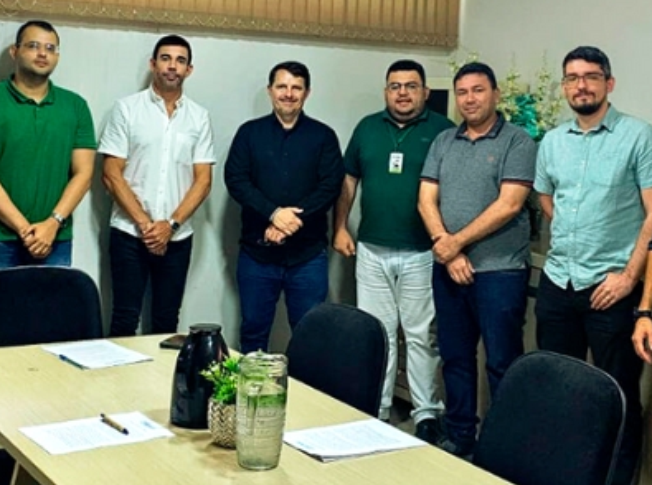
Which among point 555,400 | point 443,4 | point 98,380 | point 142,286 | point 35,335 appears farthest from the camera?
point 443,4

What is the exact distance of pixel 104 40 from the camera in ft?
16.3

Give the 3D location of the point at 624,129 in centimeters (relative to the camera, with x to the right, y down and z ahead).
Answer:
(114, -43, 394)

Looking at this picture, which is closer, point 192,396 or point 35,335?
point 192,396

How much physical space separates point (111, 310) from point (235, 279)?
0.67 m

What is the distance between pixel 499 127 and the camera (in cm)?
450

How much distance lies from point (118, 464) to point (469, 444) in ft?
8.63

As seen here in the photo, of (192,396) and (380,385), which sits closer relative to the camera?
(192,396)

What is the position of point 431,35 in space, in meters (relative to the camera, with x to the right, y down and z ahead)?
(0.58, -1.14, 5.74)

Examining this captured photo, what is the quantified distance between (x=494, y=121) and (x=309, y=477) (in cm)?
263

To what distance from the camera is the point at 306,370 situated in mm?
3257

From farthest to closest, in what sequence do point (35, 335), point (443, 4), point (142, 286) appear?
point (443, 4)
point (142, 286)
point (35, 335)

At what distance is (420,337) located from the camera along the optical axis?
4.88 m

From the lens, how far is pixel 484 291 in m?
4.45

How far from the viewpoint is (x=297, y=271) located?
5.02 meters

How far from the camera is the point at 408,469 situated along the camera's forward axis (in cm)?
230

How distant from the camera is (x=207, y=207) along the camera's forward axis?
5.30 metres

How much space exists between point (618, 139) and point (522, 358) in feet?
5.40

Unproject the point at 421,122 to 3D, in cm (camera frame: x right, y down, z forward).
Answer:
(45, -56, 492)

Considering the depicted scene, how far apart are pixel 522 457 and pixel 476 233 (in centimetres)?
199

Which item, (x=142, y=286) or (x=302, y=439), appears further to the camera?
(x=142, y=286)

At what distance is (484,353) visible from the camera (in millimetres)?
4830

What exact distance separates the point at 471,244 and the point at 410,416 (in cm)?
128
